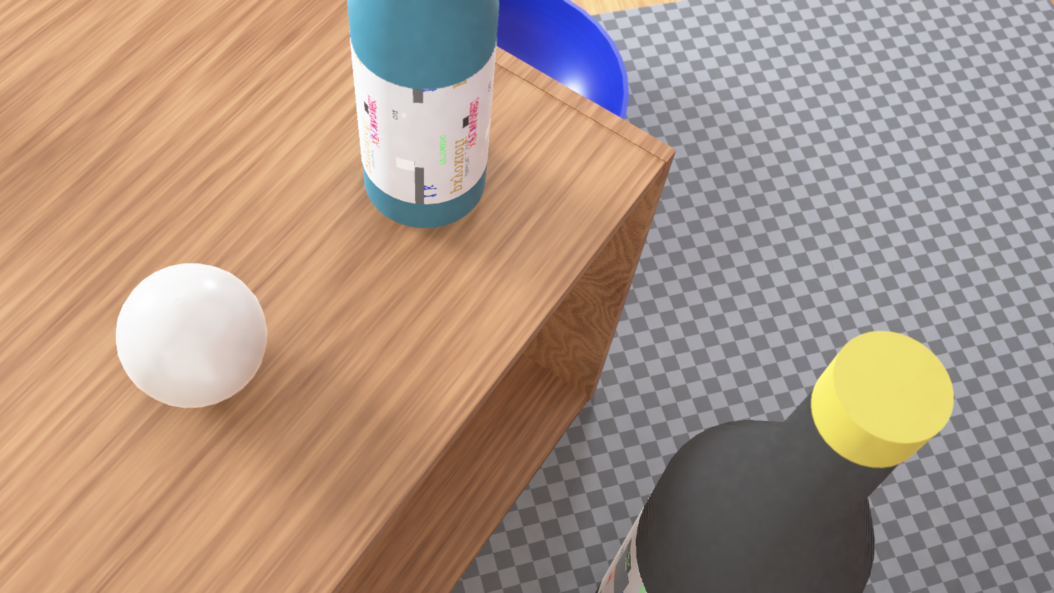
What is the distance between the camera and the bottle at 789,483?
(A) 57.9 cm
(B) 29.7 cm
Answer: B
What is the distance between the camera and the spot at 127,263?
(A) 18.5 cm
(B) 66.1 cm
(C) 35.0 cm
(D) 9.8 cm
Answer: C
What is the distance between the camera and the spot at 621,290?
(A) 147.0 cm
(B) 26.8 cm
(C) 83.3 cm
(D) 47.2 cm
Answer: D
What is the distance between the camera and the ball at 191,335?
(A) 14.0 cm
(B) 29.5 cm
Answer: B
